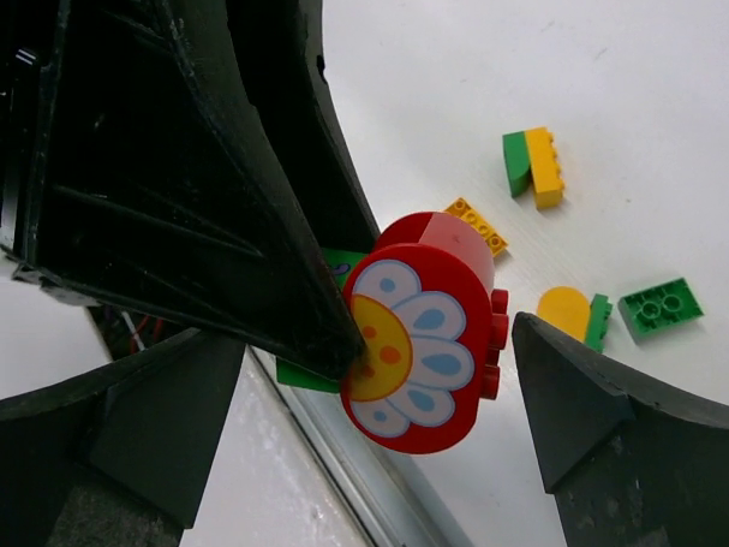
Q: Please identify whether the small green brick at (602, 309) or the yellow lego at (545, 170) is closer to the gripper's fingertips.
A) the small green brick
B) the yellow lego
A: A)
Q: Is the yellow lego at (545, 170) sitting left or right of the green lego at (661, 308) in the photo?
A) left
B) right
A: A)
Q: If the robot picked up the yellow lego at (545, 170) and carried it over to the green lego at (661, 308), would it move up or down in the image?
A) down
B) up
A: A)
